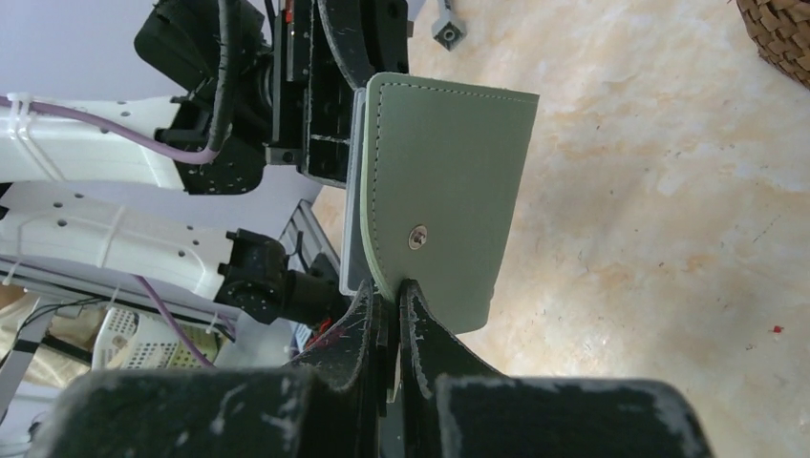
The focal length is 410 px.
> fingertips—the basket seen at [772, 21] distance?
Approximately 21.1 cm.
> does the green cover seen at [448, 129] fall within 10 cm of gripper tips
Yes.
